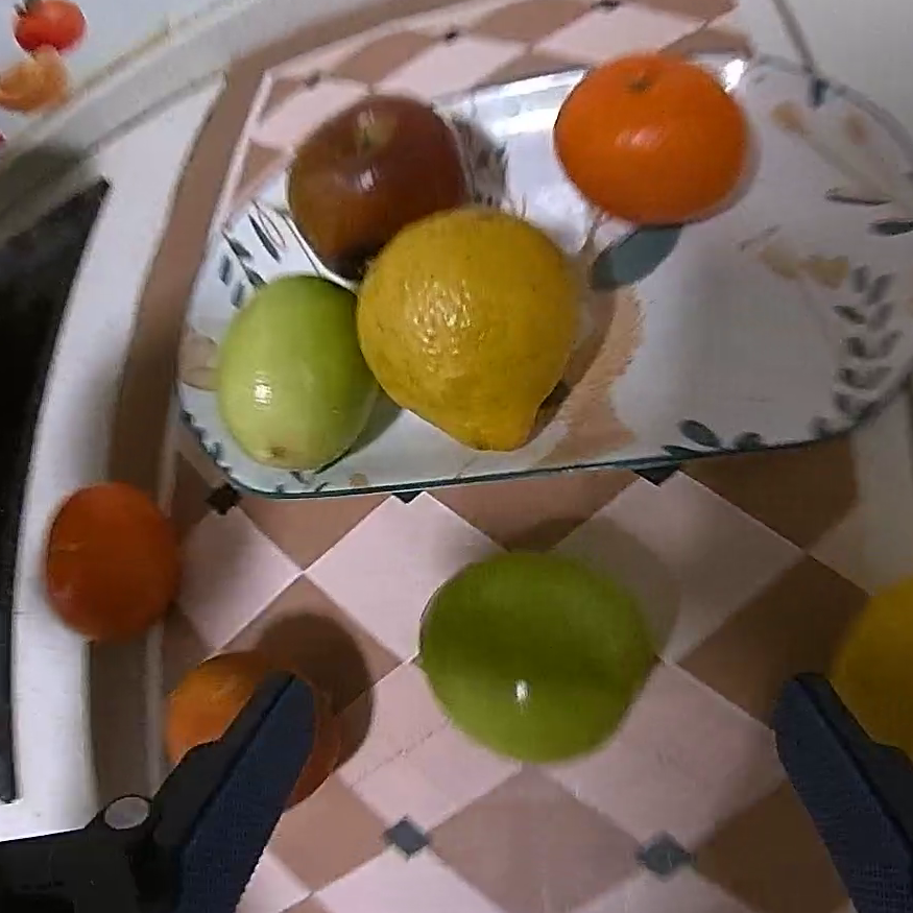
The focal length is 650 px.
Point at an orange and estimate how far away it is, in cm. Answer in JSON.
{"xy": [649, 136], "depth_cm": 16.2}
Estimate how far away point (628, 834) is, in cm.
17.2
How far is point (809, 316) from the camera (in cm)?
18.2
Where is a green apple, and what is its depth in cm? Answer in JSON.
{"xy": [533, 644], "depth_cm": 14.3}
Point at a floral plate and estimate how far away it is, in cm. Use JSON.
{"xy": [765, 323], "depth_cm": 18.5}
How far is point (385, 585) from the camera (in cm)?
20.8
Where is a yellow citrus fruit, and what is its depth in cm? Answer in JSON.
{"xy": [470, 301], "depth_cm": 15.0}
